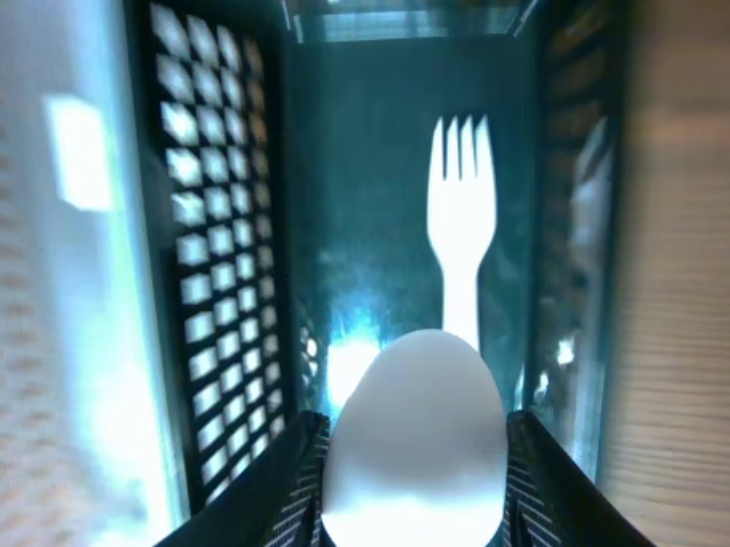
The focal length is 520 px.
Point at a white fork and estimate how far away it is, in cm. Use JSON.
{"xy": [459, 199], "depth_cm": 20.0}
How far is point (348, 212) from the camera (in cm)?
21.0
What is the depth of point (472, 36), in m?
0.187
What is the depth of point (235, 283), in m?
0.178
